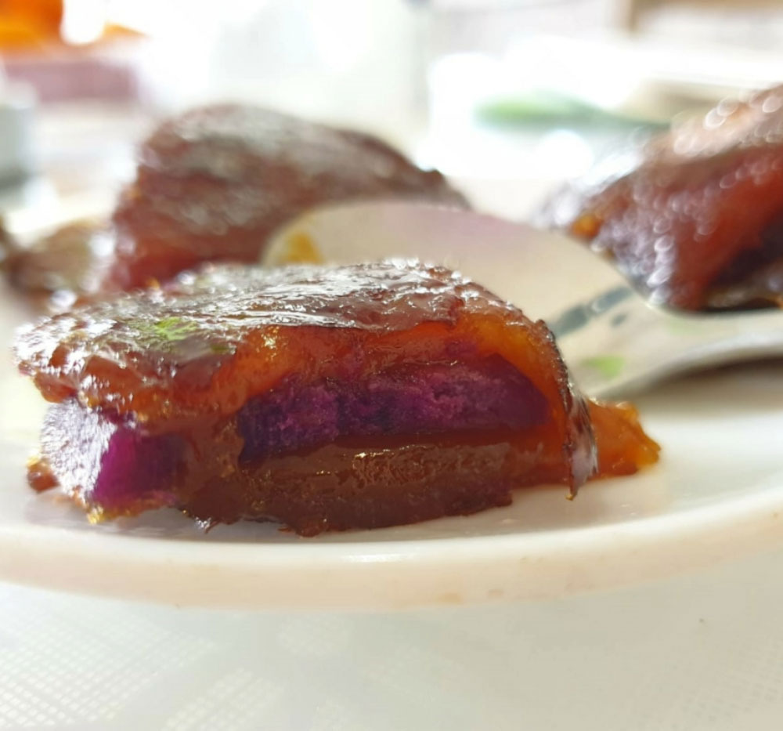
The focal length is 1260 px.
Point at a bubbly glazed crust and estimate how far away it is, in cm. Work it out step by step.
Location: (312, 397)
Endpoints: (39, 388), (636, 421)
Size in the image = √((636 - 39)² + (421 - 388)²) = 598 px
True size ≈ 6.8 cm
Depth = focal length · true size / size in the image = 1260 · 6.8 / 598 = 14.3 cm
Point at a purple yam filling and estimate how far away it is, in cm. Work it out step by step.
Location: (288, 427)
Endpoints: (49, 462), (535, 388)
Size in the image = √((535 - 49)² + (462 - 388)²) = 492 px
True size ≈ 5.6 cm
Depth = focal length · true size / size in the image = 1260 · 5.6 / 492 = 14.3 cm
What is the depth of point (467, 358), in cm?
14.9
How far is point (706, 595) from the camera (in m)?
0.155
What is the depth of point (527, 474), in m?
0.147
